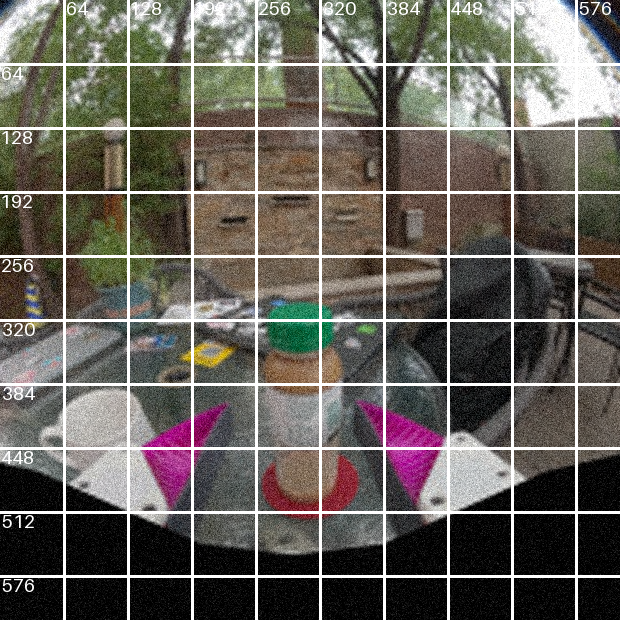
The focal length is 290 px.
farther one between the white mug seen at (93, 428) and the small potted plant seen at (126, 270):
the small potted plant
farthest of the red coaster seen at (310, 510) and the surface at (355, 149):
the surface at (355, 149)
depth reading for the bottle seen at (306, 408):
175 millimeters
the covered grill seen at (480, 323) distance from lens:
507 millimeters
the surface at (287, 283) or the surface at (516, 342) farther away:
the surface at (287, 283)
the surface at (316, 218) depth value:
3646 millimeters
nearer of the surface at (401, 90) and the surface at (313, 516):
the surface at (313, 516)
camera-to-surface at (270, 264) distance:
3643 millimeters
